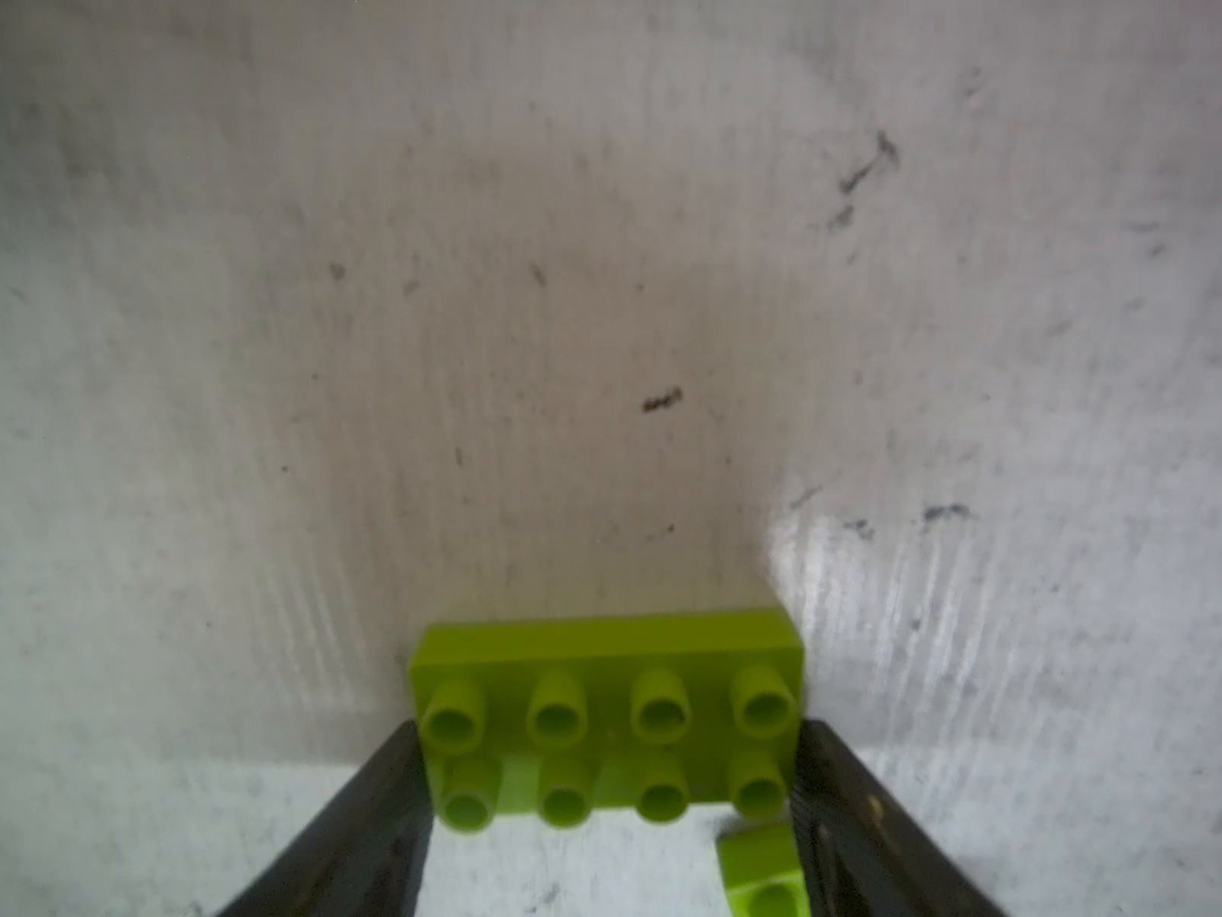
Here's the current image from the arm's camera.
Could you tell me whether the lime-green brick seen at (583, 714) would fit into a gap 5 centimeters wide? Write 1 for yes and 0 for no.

1

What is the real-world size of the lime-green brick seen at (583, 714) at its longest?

5.9 centimeters

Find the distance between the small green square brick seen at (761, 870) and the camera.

9.8 centimeters

